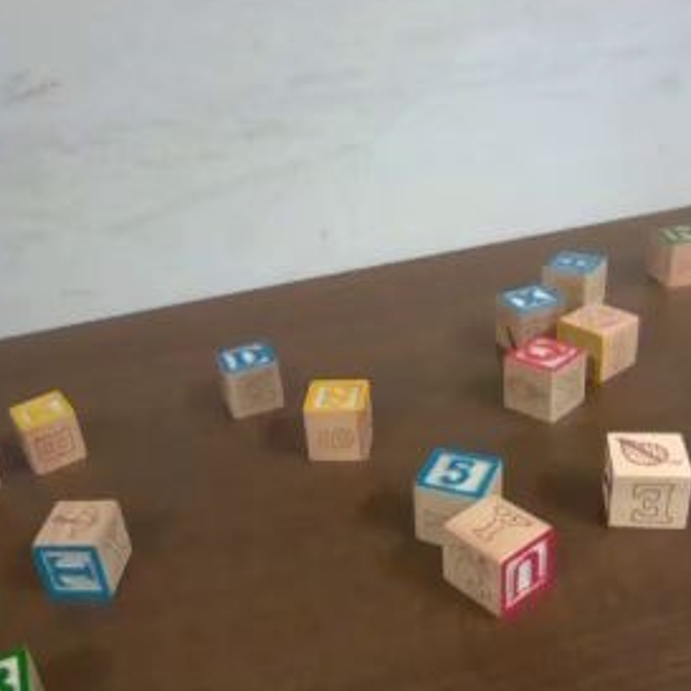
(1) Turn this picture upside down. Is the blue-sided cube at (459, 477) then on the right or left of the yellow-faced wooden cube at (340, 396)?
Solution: Left.
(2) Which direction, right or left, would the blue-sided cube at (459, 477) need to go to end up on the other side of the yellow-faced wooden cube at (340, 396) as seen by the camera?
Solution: Left.
